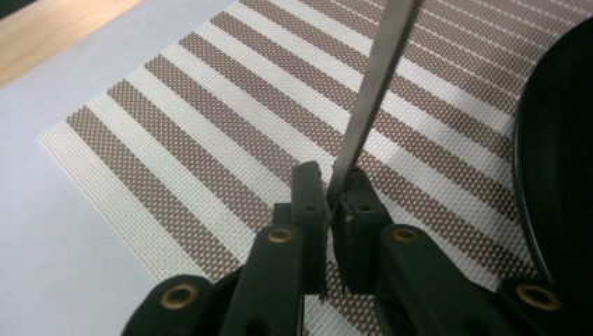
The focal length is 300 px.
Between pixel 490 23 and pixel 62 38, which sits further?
pixel 62 38

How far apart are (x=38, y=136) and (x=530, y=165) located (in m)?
0.203

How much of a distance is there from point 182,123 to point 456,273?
0.411 feet

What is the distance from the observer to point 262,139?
0.445 feet

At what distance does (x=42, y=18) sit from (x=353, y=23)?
216 millimetres

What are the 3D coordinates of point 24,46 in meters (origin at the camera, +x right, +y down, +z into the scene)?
(-0.180, -0.080, 0.200)

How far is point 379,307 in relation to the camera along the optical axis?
7.3cm

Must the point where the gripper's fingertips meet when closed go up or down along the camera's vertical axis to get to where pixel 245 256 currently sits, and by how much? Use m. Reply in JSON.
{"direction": "down", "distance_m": 0.026}

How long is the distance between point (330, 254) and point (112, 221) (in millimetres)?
89

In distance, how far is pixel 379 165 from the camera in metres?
0.127

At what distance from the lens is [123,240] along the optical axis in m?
0.118

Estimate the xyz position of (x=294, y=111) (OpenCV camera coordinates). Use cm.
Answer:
(-0.1, -2.6, 14.1)

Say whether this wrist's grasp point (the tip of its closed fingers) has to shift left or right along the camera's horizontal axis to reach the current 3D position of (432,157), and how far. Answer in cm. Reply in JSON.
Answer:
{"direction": "right", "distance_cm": 4.8}

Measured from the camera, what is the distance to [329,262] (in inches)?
3.69

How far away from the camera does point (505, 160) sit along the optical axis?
0.413 feet

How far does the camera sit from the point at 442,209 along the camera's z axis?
0.387 feet

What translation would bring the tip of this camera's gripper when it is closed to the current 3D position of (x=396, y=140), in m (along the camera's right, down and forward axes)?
(0.034, -0.019, 0.019)

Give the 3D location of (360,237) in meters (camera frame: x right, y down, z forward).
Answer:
(0.016, 0.017, 0.075)

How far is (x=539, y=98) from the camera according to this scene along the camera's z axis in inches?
4.29

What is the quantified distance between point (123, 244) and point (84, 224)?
0.066 ft

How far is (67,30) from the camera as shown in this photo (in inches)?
8.10

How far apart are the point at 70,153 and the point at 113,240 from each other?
51 mm

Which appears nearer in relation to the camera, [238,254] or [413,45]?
[238,254]

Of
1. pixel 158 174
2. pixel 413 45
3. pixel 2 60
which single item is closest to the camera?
pixel 158 174

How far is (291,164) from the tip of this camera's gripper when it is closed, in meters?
0.022

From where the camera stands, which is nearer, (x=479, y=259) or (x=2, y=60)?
(x=479, y=259)

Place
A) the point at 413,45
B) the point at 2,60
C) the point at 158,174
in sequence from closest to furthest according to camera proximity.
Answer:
the point at 158,174, the point at 413,45, the point at 2,60
